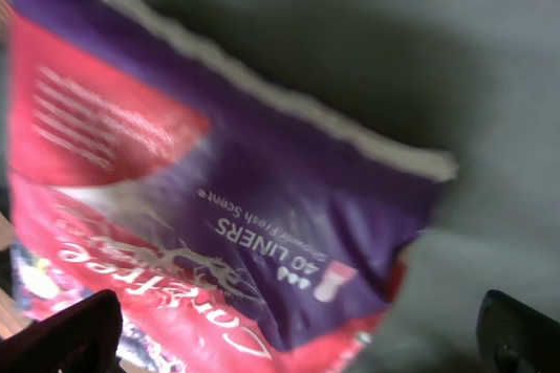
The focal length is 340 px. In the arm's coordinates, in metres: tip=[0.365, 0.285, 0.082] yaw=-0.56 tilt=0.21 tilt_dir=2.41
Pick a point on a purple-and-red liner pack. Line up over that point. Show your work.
Purple-and-red liner pack: at (218, 199)
Where the gripper would land: (306, 257)
Offset right in the image: about -0.031 m
Offset up in the image: about 0.019 m
Image right, in the arm's axes = (cos(yaw), sin(yaw)) = (cos(-0.56), sin(-0.56)) = (0.847, -0.531)
Image up, in the arm's axes = (-sin(yaw), cos(yaw)) = (0.531, 0.847)
Move = offset right * image right + offset up * image up = -0.031 * (0.847, -0.531) + 0.019 * (0.531, 0.847) = (-0.016, 0.033) m
Target = tip + move = (0.365, 0.285) + (-0.016, 0.033) = (0.349, 0.318) m
Distance to move = sqrt((-0.016)^2 + 0.033^2) = 0.037 m
Lined up before moving (within 0.02 m)? 0.037 >= 0.02, so no
